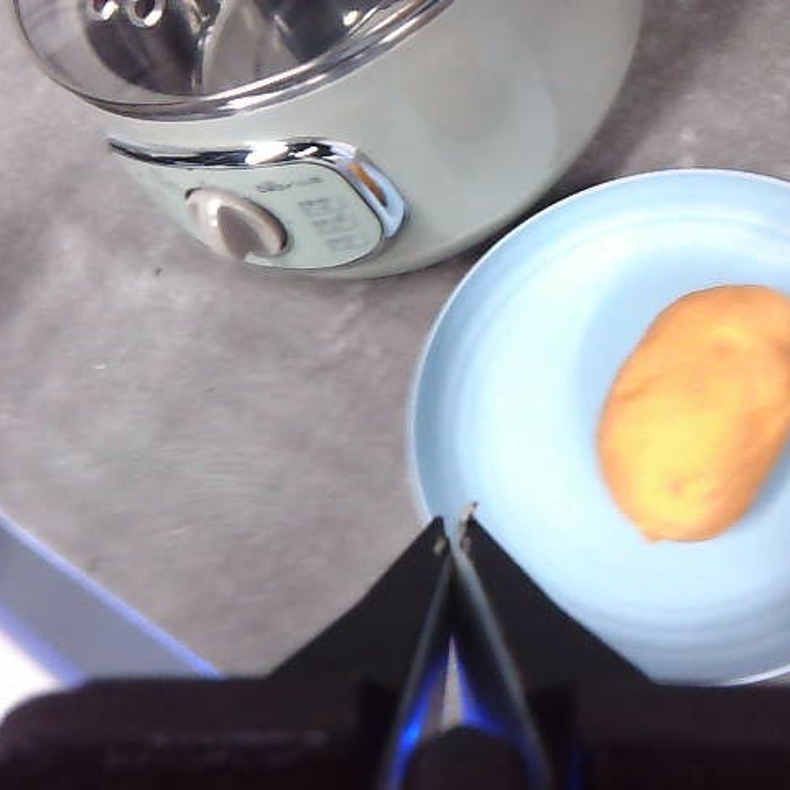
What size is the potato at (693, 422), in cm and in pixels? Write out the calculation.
Physical size ≈ 9.3 cm
Edges: (640, 529), (762, 286)
Apparent size = √((762 - 640)² + (529 - 286)²) = 272 px
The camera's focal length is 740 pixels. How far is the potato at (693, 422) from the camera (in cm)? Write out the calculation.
Distance = focal length × physical size / apparent size = 740 × 9.3 / 272 = 25.3 cm
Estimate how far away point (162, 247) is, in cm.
41.9
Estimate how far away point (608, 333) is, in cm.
31.5
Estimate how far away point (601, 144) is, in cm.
35.2
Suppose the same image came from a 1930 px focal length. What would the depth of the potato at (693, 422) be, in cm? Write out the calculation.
Distance = focal length × physical size / apparent size = 1930 × 9.3 / 272 = 66.0 cm
